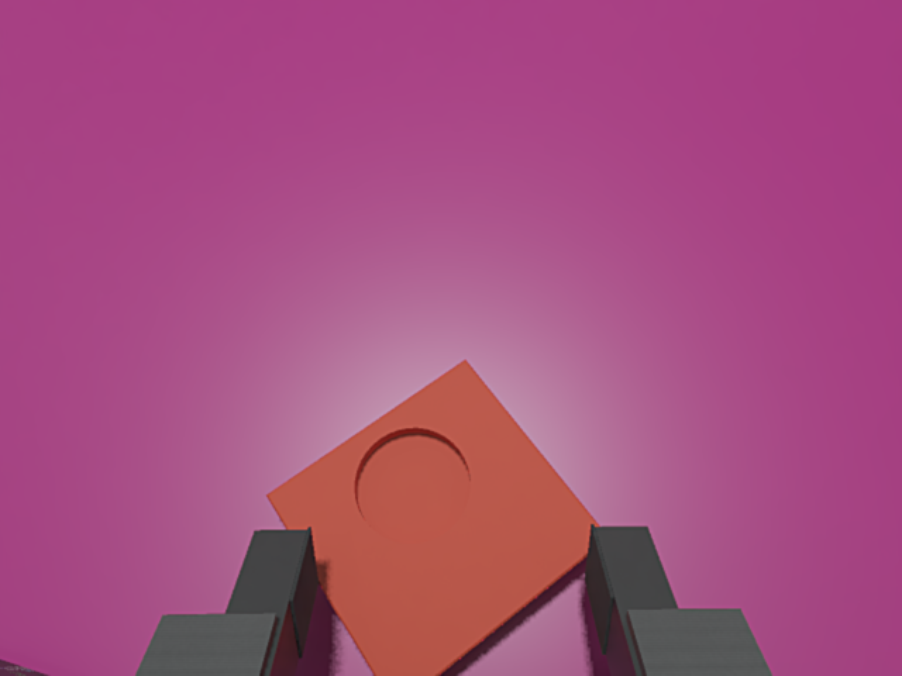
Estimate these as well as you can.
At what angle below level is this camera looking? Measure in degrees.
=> 65 deg
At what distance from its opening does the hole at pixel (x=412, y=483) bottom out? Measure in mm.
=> 5 mm
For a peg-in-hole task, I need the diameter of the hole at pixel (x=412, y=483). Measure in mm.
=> 32 mm
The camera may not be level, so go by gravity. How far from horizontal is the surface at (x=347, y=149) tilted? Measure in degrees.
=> 0 deg
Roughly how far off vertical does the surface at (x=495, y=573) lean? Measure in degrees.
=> 90 deg
